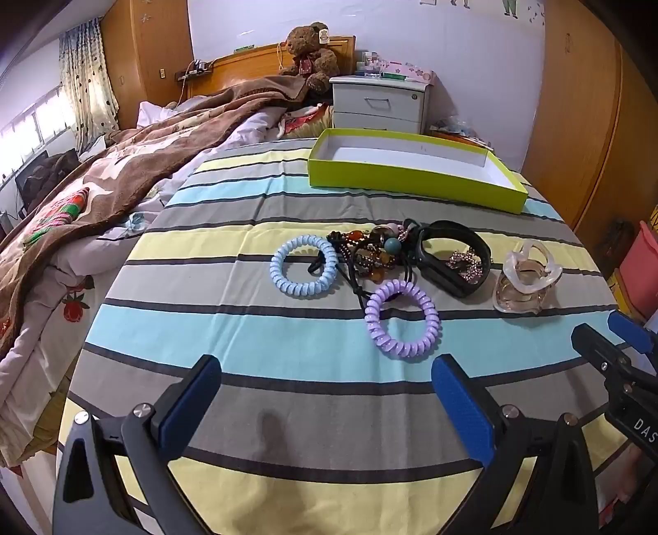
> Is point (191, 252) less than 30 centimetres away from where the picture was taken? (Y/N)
Y
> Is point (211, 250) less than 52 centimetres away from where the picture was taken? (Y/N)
Y
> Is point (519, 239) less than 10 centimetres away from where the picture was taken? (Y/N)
N
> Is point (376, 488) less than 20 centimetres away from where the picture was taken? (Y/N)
Y
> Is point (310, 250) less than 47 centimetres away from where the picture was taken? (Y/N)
Y
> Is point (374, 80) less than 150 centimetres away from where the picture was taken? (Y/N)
Y
